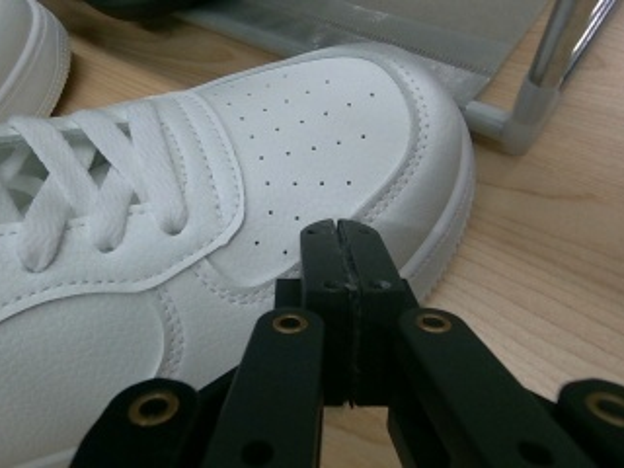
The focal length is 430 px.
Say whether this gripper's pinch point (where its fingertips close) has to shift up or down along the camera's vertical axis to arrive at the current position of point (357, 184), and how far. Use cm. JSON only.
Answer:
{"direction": "up", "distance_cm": 2.2}

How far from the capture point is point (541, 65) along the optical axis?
0.444 feet

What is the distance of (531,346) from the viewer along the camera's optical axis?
0.14 meters

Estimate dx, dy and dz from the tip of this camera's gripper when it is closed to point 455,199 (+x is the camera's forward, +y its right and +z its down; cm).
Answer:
(2.5, 4.0, -1.7)

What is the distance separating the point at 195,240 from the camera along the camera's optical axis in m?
0.12

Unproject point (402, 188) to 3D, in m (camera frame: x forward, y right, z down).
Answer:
(0.127, 0.027, -0.014)

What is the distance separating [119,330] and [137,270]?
1.7 cm

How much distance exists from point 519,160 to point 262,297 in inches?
4.68

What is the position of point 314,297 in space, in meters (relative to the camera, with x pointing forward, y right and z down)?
(0.078, 0.001, 0.012)

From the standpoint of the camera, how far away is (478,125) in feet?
0.56

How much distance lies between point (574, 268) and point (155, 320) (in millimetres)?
136

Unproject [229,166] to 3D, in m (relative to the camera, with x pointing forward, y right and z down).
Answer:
(0.142, -0.028, -0.023)

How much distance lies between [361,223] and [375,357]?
45 mm

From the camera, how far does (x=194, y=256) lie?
117 mm

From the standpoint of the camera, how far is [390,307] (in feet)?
0.26

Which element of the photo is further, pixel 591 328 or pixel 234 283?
pixel 591 328

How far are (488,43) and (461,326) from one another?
0.17 metres

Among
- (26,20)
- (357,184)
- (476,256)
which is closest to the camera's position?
(357,184)

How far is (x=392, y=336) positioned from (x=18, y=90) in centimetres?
23.5

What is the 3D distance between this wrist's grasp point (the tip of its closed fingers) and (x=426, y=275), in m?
0.04

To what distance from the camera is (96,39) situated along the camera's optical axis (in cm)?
26.4

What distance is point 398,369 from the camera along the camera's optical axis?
0.07m

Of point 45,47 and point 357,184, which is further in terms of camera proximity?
point 45,47

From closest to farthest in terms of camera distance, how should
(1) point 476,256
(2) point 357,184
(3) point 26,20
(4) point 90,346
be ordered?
(4) point 90,346 < (2) point 357,184 < (1) point 476,256 < (3) point 26,20

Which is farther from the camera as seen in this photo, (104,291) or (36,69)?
(36,69)

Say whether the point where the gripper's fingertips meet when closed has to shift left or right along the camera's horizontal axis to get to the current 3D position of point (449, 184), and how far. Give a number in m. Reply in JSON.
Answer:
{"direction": "right", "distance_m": 0.037}

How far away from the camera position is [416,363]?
0.07 metres
